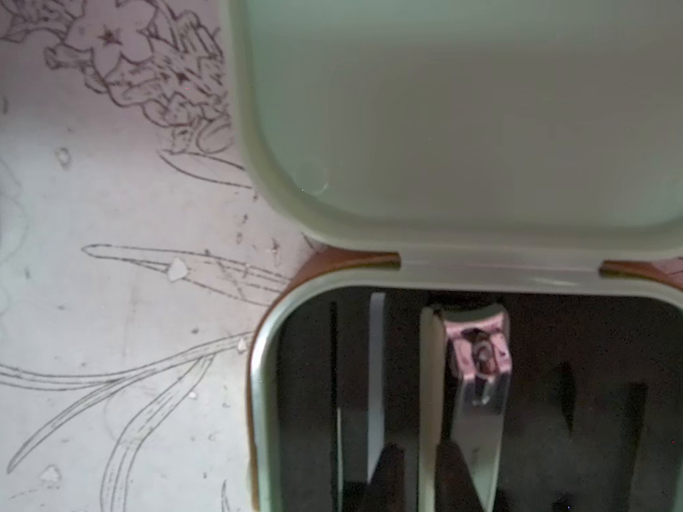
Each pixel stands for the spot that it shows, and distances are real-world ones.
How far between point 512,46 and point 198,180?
3.17 inches

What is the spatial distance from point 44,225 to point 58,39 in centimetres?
4.3

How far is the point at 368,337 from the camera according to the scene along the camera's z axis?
4.16 inches

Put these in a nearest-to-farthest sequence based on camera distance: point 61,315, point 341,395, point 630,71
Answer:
point 630,71 → point 341,395 → point 61,315

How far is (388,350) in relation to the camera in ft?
0.346

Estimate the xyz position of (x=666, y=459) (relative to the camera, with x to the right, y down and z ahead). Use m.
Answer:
(0.079, 0.046, 0.100)

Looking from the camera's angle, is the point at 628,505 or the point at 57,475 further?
the point at 57,475

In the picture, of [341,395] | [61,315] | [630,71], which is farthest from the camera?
[61,315]

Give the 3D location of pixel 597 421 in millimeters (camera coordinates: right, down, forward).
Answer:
(62, 38, 102)

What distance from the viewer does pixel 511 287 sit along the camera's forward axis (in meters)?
0.092

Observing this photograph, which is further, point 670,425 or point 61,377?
point 61,377

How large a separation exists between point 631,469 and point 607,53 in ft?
0.310

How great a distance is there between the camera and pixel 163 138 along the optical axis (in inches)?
4.55

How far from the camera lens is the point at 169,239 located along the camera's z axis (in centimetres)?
12.3

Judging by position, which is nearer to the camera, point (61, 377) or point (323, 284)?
point (323, 284)

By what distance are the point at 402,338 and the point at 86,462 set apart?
104mm

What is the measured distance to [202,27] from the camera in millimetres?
106

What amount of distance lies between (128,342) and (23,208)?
4.1cm

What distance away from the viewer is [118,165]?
0.393 feet

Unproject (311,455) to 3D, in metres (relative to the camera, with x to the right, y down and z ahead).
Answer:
(-0.006, 0.046, 0.118)

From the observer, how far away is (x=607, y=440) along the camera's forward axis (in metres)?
0.103

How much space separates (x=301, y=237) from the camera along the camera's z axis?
116 mm

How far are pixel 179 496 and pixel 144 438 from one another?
0.020m
